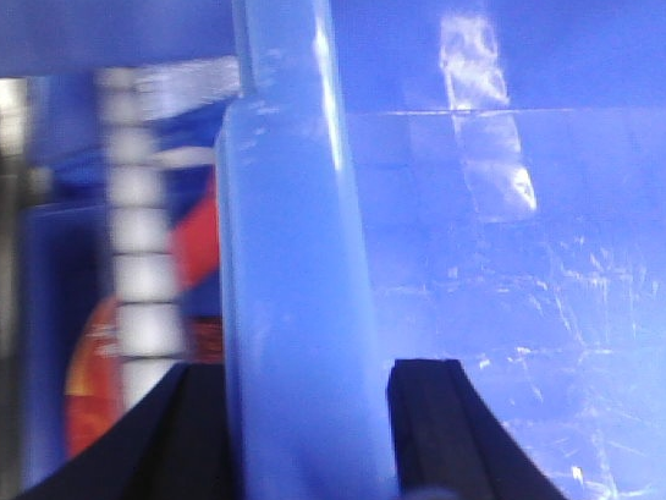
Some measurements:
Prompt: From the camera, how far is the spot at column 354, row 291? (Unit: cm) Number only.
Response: 9.4

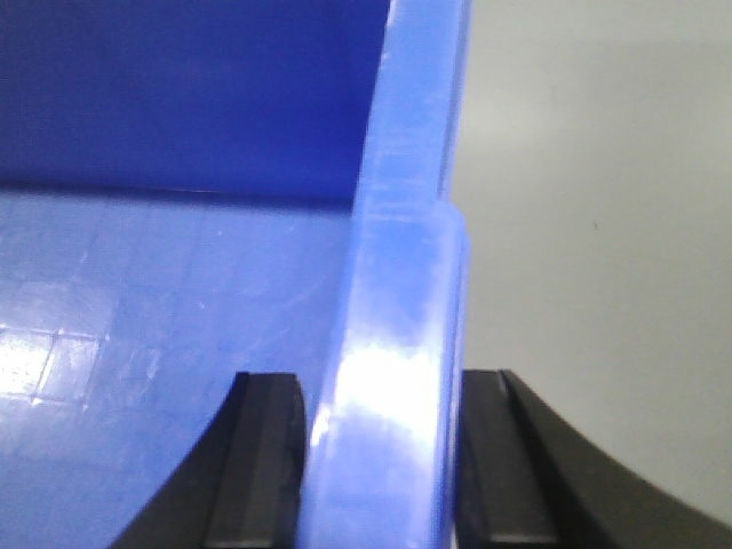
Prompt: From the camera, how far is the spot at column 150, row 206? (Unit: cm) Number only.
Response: 32.2

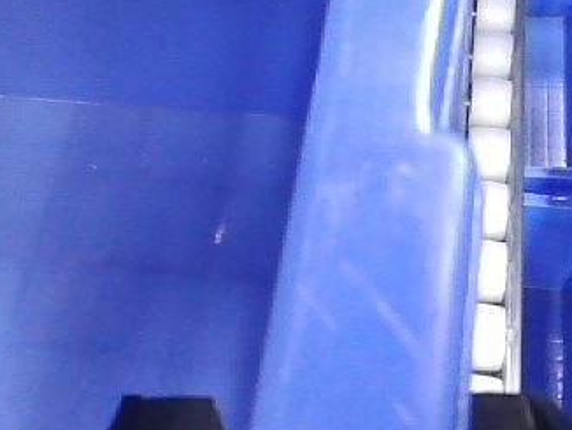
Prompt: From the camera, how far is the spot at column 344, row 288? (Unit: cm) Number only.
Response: 10.0

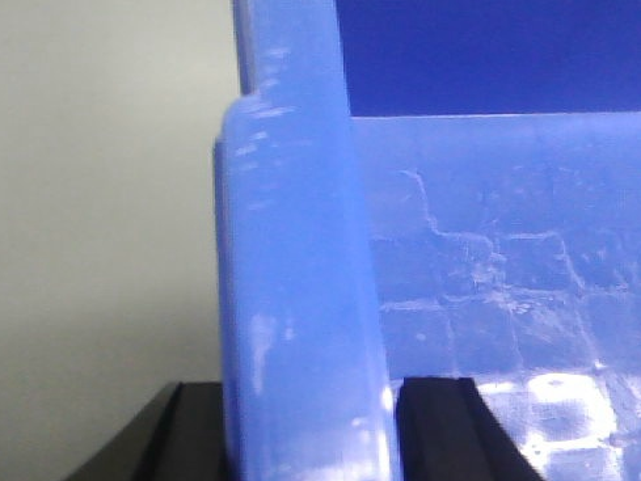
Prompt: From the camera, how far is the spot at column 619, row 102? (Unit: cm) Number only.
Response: 31.6

